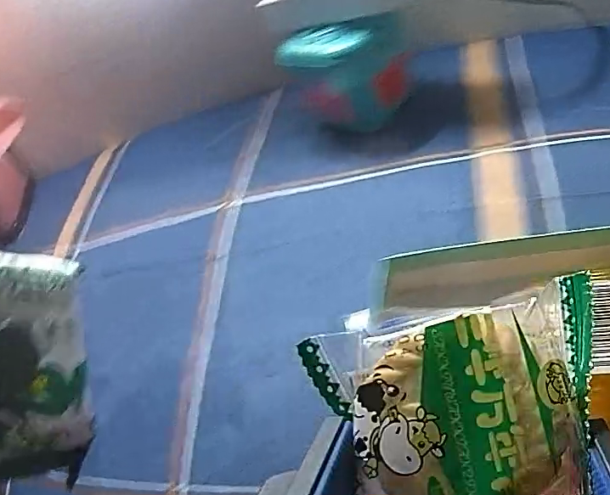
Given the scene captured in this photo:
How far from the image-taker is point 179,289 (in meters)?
0.398

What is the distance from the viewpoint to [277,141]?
463 mm

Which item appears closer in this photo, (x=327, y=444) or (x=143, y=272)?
(x=327, y=444)

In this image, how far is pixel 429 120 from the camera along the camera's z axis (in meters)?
0.401

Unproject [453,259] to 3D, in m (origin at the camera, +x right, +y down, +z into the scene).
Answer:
(0.082, 0.006, 0.283)

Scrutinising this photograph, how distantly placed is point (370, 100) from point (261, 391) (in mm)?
232

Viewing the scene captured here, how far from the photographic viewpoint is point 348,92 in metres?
0.391

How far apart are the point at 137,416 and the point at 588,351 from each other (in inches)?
12.49

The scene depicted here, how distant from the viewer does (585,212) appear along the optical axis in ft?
0.947

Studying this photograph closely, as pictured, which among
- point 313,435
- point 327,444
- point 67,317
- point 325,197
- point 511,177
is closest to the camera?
point 327,444

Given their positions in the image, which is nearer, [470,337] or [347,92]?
[470,337]

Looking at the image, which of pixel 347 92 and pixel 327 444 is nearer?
pixel 327 444

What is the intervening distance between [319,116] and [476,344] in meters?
0.366

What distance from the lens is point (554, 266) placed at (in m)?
0.264

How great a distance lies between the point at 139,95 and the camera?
552 millimetres

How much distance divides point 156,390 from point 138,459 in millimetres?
50

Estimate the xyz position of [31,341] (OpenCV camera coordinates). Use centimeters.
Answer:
(-8.6, 2.6, 14.3)

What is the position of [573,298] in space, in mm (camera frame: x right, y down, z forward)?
(63, 12, 112)

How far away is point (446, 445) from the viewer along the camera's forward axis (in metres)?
0.103

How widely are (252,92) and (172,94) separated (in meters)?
0.092

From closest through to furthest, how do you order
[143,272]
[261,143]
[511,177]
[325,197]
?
[511,177] < [325,197] < [143,272] < [261,143]

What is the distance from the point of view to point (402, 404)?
0.110 metres

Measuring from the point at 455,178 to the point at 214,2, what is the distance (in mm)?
294
